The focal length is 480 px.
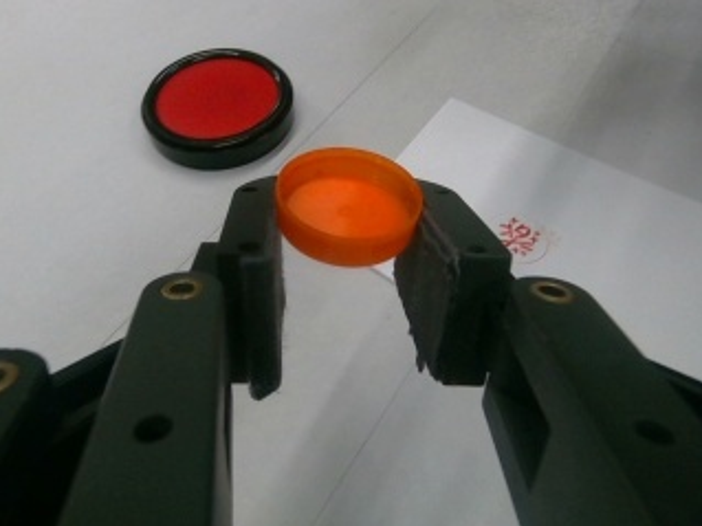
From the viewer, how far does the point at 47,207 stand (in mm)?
190

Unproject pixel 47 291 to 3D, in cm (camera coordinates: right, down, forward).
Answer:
(-11.4, 1.1, 17.0)

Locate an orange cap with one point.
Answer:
[348, 205]

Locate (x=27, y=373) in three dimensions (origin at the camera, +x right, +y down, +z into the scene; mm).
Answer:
(-38, 13, 53)

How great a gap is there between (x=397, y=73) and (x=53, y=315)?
191 mm

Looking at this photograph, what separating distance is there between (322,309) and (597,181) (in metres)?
0.129

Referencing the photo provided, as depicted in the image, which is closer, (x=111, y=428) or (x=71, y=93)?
(x=111, y=428)

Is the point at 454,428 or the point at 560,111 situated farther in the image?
the point at 560,111

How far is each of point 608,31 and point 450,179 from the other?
0.467 ft

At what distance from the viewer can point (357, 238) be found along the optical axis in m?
0.076

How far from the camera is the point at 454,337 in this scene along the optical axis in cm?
7.5

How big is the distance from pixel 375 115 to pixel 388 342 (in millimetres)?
114

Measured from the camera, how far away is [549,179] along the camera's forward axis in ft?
0.684

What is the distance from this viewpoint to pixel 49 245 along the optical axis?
0.180 metres

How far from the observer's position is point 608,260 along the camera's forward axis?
0.615ft

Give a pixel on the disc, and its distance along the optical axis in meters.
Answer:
[216,106], 0.209 meters

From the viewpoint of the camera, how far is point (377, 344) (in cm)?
16.6

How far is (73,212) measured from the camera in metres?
0.190
